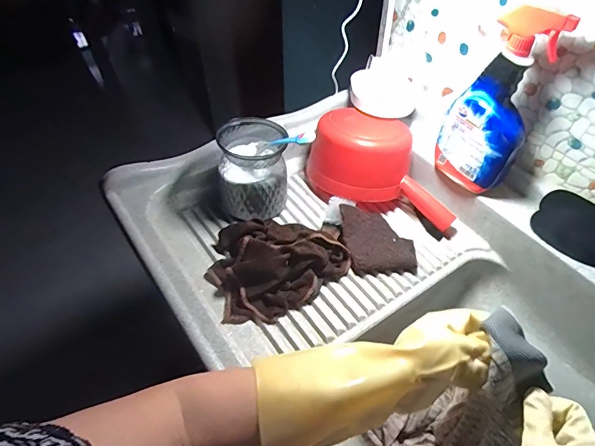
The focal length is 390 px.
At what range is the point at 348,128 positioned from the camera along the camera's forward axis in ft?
2.121

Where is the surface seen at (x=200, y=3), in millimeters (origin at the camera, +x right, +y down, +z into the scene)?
(-313, -724, 1355)

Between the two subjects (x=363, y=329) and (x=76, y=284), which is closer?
(x=363, y=329)

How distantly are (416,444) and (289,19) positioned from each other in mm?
1287

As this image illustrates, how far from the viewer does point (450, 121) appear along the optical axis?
23.68 inches

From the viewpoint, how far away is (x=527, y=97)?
556 millimetres

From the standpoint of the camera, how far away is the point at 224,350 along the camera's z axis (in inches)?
17.45

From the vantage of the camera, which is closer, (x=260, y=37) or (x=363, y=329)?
(x=363, y=329)

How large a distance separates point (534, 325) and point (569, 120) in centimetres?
32.9

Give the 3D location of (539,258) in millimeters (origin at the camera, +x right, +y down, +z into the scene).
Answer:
(375, 54, 559)

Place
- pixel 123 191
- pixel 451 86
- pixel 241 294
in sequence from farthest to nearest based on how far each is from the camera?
pixel 451 86, pixel 123 191, pixel 241 294

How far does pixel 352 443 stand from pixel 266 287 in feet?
0.805

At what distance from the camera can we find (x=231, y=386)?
348 mm

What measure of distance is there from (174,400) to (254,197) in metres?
0.320

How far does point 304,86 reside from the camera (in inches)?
62.29

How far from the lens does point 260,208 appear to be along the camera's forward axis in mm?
600

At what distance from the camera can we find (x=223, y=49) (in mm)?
1448

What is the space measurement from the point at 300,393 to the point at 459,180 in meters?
0.443

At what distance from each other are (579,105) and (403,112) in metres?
0.284

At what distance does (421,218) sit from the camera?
0.658m

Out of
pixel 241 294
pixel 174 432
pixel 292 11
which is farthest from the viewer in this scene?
pixel 292 11

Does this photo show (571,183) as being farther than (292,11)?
No

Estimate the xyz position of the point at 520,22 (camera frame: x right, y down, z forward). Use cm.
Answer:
(27.8, -25.0, 45.7)
